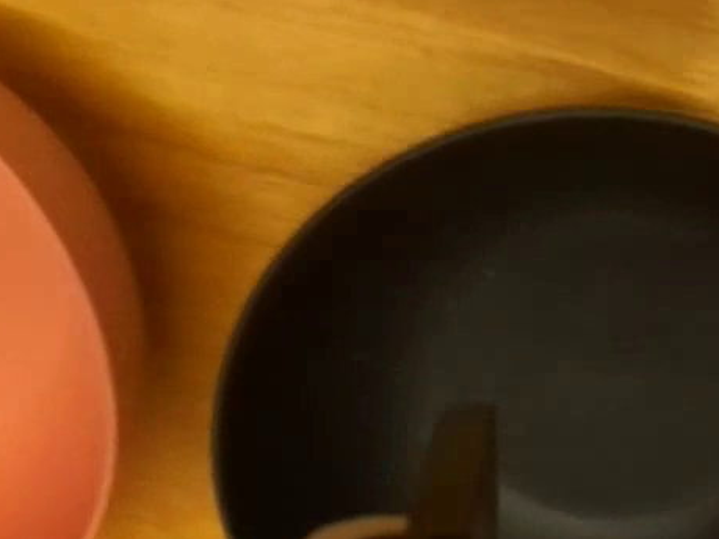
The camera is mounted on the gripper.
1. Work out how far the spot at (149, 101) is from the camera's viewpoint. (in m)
From where the picture was taken, the spot at (149, 101) is about 0.314 meters away.
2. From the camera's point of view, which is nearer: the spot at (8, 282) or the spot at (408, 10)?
Looking at the spot at (8, 282) and the spot at (408, 10), what sits nearer the lens is the spot at (408, 10).
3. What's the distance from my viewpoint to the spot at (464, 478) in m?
From the lens, the spot at (464, 478) is about 0.134 meters away.
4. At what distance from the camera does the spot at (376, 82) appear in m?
The spot at (376, 82) lies at roughly 0.297 meters from the camera.
